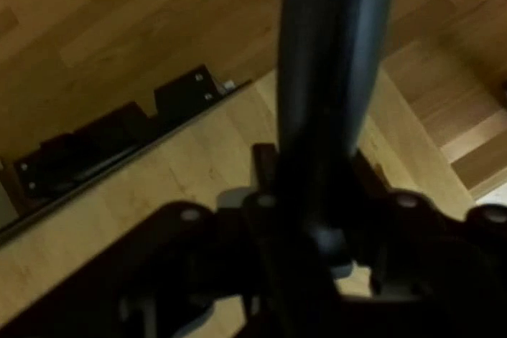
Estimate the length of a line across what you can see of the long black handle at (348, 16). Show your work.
Actual size ~ 2.5 cm
Endpoints: (282, 9), (386, 21)
Size in the image = sqrt((386 - 282)**2 + (21 - 9)**2) = 105 px
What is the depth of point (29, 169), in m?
1.058
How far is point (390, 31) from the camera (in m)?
1.197
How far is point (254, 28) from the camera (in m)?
1.265
